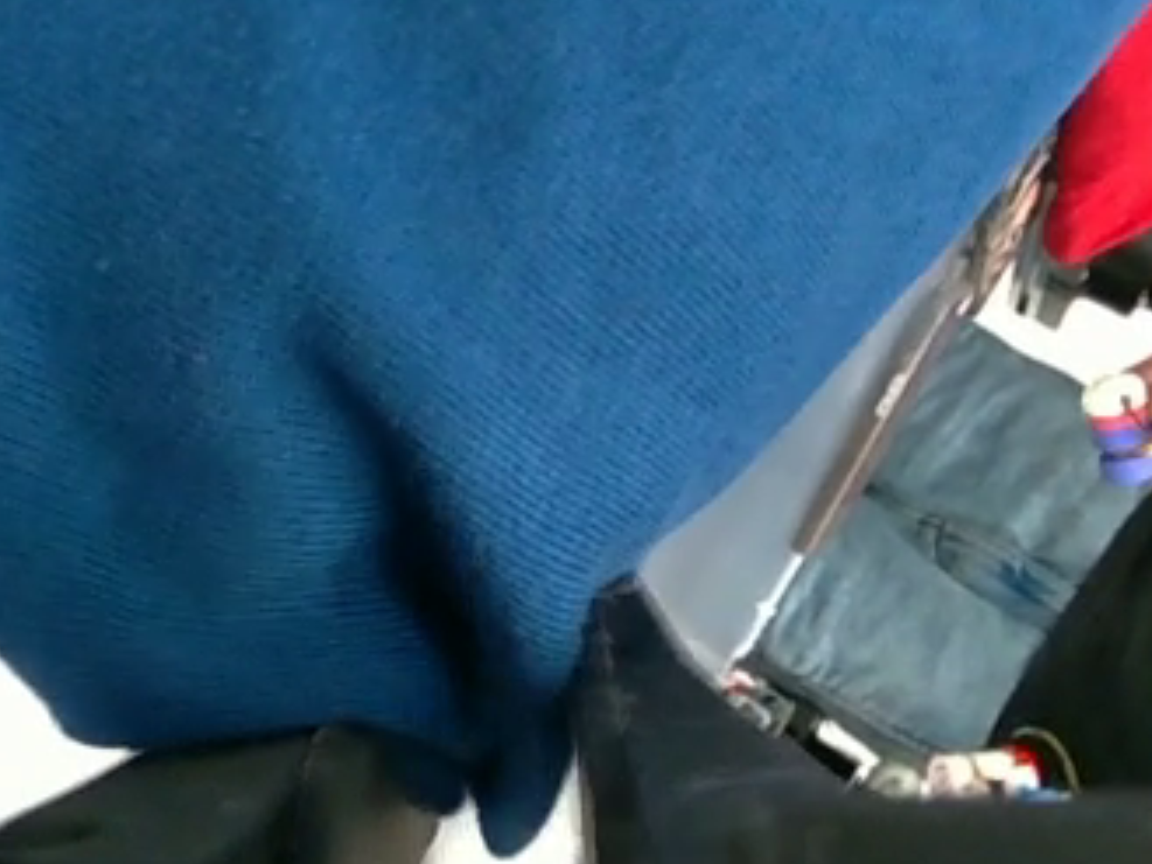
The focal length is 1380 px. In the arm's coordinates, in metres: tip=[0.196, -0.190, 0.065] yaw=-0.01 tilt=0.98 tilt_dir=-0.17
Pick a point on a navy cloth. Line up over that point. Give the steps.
Navy cloth: at (218, 145)
Where the gripper would land: (166, 369)
Gap right in the image ≈ -0.010 m (measured parallel to the ground, though from here the point appears right of the landing spot)
Gap up in the image ≈ 0.068 m
Image right, in the arm's axes = (cos(yaw), sin(yaw)) = (cos(-0.01), sin(-0.01)) = (1.000, -0.010)
Image up, in the arm's axes = (-sin(yaw), cos(yaw)) = (0.010, 1.000)
Move = gap right · image right + gap up · image up = -0.010 · (1.000, -0.010) + 0.068 · (0.010, 1.000) = (-0.009, 0.068) m
New position = tip + move = (0.196, -0.190) + (-0.009, 0.068) = (0.187, -0.122) m
Length of the move = √((-0.009)² + 0.068²) = 0.069 m
Lined up to begin with (within 0.02 m)? 0.069 ≥ 0.02, so no
